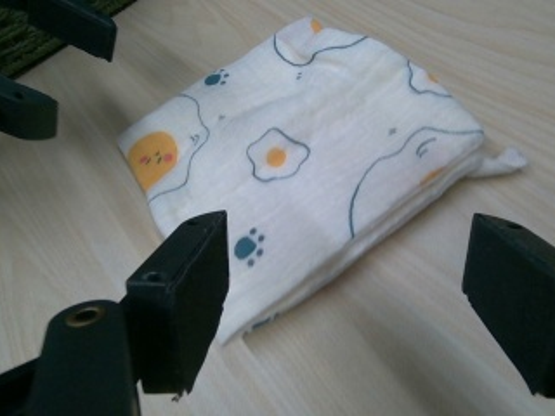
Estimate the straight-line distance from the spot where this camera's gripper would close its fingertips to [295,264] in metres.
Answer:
0.05

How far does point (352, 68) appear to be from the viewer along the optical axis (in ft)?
0.61

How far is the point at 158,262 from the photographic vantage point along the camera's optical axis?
7.5 cm

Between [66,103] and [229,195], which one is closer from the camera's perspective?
[229,195]

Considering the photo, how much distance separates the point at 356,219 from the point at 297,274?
34 mm

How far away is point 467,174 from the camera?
0.17 m

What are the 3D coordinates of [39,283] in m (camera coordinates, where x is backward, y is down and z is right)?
(-0.214, 0.041, -0.128)

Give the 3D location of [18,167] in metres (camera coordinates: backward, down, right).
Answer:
(-0.263, -0.027, -0.170)

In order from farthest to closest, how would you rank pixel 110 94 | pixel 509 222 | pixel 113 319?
pixel 110 94
pixel 509 222
pixel 113 319

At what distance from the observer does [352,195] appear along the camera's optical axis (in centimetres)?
16.6

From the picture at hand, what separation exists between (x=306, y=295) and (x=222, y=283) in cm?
7.5

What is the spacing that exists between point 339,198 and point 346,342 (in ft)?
0.20

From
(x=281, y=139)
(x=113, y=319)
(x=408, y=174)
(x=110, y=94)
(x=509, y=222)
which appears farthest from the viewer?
(x=110, y=94)

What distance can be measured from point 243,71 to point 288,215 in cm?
10.4

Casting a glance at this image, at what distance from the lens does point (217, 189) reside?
19.4 cm

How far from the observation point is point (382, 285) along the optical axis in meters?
0.16

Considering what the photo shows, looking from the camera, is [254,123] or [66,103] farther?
[66,103]

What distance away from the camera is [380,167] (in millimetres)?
168

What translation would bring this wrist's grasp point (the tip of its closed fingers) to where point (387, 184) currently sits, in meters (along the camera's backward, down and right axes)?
(-0.051, -0.017, 0.030)

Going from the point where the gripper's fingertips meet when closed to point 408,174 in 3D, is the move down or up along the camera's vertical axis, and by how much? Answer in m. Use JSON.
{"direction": "up", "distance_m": 0.021}

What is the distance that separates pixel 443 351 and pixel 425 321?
13 mm

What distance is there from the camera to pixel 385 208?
0.16 m

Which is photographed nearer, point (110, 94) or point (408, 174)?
point (408, 174)

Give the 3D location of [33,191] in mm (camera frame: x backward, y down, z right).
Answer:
(-248, -10, -151)

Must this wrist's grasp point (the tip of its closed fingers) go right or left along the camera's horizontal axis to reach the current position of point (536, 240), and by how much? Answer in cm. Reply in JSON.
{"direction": "right", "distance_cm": 3.8}

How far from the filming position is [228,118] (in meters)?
0.21

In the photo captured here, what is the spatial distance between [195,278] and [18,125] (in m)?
0.14
